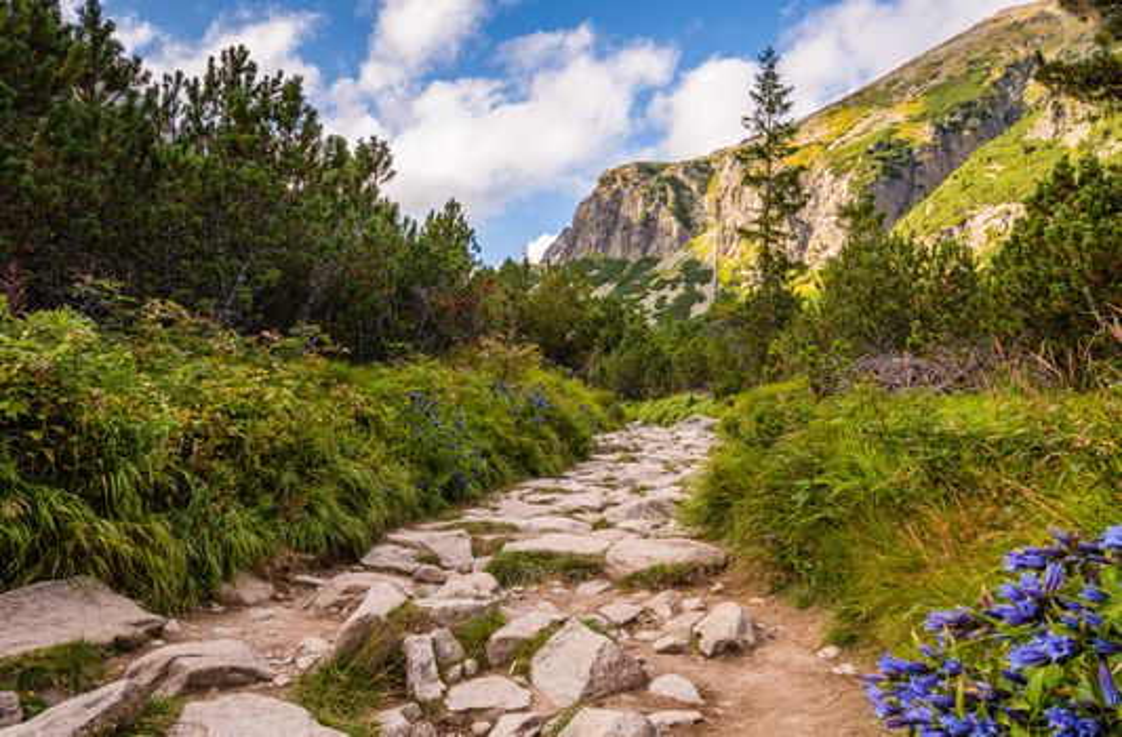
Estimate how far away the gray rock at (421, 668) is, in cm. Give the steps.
Edges: (412, 634), (430, 701)
Actual span ≈ 32.4 cm
Span in pixels = sqrt((430 - 412)^2 + (701 - 634)^2) = 69 px
Focal length ≈ 690 px
Distance = focal length * actual span / span in pixels = 690 * 32.4 / 69 = 324.0 cm
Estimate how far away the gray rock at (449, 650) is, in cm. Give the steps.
Edges: (441, 628), (453, 664)
Actual span ≈ 19.2 cm
Span in pixels = sqrt((453 - 441)^2 + (664 - 628)^2) = 38 px
Distance = focal length * actual span / span in pixels = 690 * 19.2 / 38 = 348.6 cm
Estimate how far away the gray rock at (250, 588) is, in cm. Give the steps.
Edges: (219, 588), (275, 592)
Actual span ≈ 34.2 cm
Span in pixels = sqrt((275 - 219)^2 + (592 - 588)^2) = 56 px
Distance = focal length * actual span / span in pixels = 690 * 34.2 / 56 = 421.4 cm
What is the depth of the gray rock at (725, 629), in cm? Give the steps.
Edges: (694, 633), (754, 620)
Actual span ≈ 32.6 cm
Span in pixels = sqrt((754 - 694)^2 + (633 - 620)^2) = 61 px
Distance = focal length * actual span / span in pixels = 690 * 32.6 / 61 = 368.8 cm
